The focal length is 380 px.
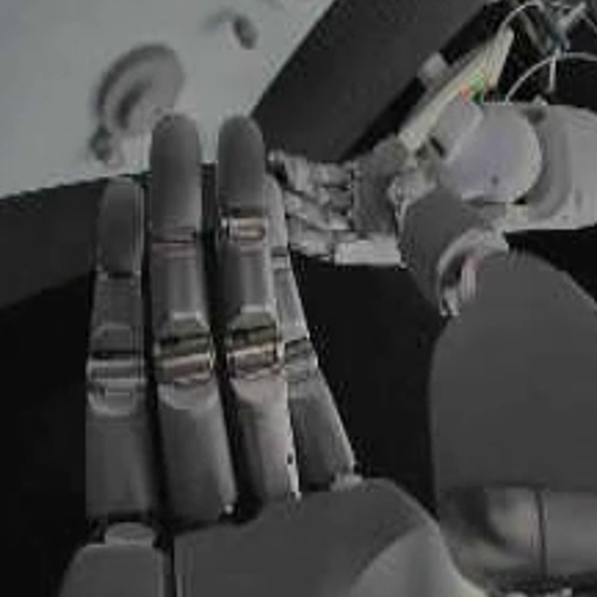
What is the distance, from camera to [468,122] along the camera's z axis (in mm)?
272

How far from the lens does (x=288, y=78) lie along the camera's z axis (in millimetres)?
349

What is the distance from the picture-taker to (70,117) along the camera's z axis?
0.196m

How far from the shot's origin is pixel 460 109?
27.3 cm

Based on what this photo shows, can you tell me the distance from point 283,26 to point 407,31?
247 millimetres

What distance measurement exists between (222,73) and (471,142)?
0.693ft

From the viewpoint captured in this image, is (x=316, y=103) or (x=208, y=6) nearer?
(x=208, y=6)

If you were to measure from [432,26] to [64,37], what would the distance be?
19.18 inches

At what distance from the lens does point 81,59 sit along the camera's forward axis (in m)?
0.171

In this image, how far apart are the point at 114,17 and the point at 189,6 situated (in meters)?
0.049

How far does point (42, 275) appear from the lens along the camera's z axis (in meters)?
0.291

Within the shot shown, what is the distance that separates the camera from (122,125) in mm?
220

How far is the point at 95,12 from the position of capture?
0.155 metres

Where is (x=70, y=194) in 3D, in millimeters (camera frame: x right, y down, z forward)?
(-174, -59, 252)

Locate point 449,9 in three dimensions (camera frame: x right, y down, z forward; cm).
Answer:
(20.7, -33.5, 43.8)

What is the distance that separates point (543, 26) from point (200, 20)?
3.702 feet

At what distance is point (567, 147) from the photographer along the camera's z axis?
272mm

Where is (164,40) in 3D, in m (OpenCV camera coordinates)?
(-0.088, -0.126, 0.204)

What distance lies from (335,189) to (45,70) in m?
0.230
